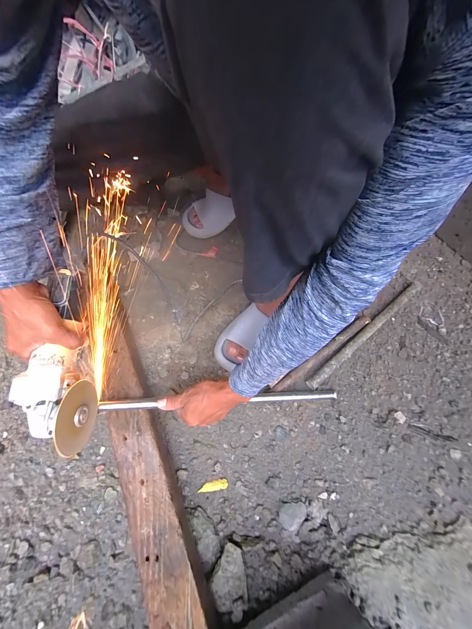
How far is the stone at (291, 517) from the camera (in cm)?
41.8
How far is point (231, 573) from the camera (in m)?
0.376
